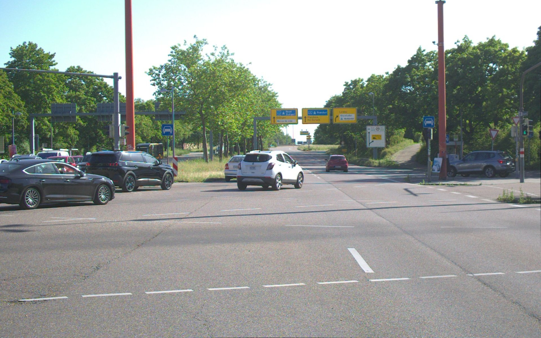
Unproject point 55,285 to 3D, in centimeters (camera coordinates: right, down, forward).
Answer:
(-253, 141, 1144)

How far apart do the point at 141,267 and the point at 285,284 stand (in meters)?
2.40

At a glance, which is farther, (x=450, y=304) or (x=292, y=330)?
(x=450, y=304)

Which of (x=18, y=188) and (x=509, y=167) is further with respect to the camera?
(x=509, y=167)

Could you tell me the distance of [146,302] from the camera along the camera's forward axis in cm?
1016

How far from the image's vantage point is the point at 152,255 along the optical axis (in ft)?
48.0

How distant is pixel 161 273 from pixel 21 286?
190cm

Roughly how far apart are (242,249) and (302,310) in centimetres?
580

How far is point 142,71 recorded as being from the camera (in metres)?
48.0

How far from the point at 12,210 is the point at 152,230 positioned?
822 centimetres

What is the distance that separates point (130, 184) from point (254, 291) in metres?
26.9

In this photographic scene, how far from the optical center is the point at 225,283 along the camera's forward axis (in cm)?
1163

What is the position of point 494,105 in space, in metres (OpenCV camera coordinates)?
(17.55, -4.62, 75.10)

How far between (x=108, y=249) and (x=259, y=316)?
6.45 meters

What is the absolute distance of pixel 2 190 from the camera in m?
25.4

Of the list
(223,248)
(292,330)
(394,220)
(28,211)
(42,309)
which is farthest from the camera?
(28,211)

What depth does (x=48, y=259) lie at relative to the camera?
45.4ft

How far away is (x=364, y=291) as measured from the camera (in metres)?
11.0

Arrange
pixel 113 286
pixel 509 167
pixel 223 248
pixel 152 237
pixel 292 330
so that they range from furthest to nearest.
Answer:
pixel 509 167, pixel 152 237, pixel 223 248, pixel 113 286, pixel 292 330

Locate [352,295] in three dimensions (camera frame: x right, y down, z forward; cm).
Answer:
(91, 141, 1058)

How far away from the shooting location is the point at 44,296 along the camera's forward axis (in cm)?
1065

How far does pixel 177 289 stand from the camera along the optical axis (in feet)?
36.3

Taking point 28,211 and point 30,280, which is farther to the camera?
point 28,211
